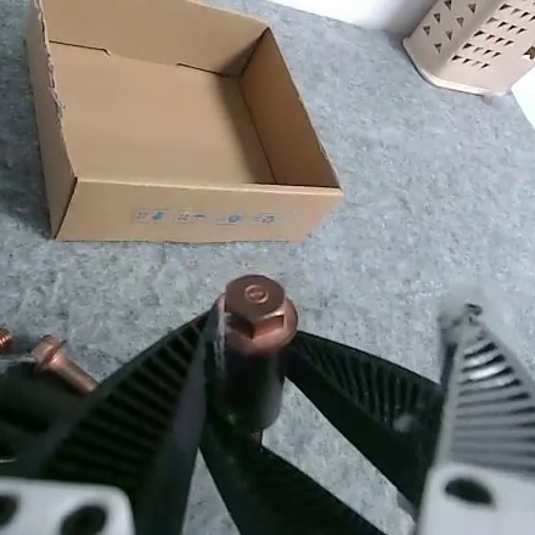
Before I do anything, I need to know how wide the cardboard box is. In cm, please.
15.9
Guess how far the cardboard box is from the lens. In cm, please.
34.7
